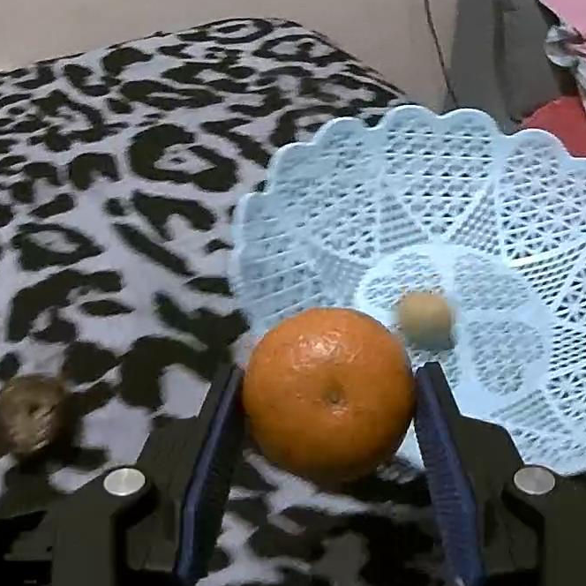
> open gripper how much for the orange at (x=326, y=391)?
[a] 5.0 centimeters
[b] 2.5 centimeters
[c] 3.6 centimeters
[d] 7.0 centimeters
[c]
> Estimate how far from the lens the pale blue lattice basket is.
[a] 29.9 centimeters
[b] 119.3 centimeters
[c] 59.7 centimeters
[d] 238.5 centimeters
[a]
> ok so the leopard-print cloth and the orange at (x=326, y=391), which one is further away from the camera in this shot
[a] the orange
[b] the leopard-print cloth
[b]
